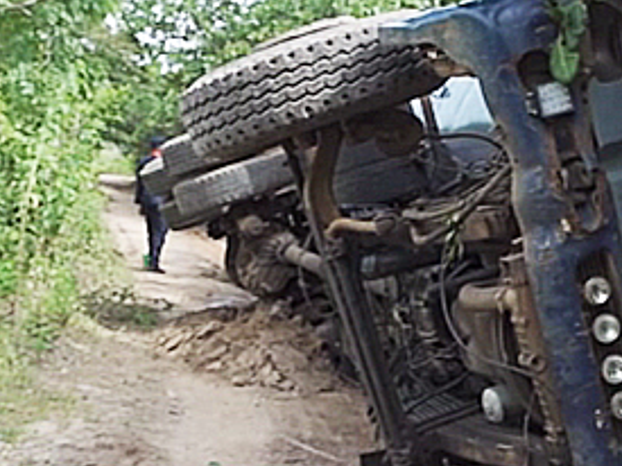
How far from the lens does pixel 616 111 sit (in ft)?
11.6

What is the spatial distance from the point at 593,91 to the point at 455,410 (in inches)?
65.2

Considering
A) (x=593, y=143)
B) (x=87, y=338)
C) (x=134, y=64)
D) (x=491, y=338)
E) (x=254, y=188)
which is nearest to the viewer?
(x=593, y=143)

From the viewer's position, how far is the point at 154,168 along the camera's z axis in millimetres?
9481

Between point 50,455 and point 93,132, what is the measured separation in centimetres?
429

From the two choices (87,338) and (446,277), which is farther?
(87,338)

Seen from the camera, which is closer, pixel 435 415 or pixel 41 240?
pixel 435 415

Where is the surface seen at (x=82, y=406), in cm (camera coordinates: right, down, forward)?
(-122, 93, 789)

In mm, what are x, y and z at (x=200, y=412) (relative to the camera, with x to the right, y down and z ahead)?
(-615, 1007, 8126)

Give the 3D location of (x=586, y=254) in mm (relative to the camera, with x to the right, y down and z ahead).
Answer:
(689, 53, 3544)

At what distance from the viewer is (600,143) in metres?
3.54

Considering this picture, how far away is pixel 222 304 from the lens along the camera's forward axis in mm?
11529

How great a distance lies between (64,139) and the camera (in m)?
10.3

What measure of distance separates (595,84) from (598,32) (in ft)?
0.49

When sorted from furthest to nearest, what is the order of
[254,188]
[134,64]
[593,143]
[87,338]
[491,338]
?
[134,64] > [87,338] > [254,188] > [491,338] > [593,143]

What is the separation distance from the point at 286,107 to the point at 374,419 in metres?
1.20

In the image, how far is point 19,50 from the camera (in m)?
12.8

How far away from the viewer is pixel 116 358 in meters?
9.53

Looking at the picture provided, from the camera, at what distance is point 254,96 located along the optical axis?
4.50m

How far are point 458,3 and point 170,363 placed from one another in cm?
616

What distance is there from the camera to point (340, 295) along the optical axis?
4.73 meters

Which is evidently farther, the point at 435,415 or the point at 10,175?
the point at 10,175

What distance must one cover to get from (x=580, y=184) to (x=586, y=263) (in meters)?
0.20
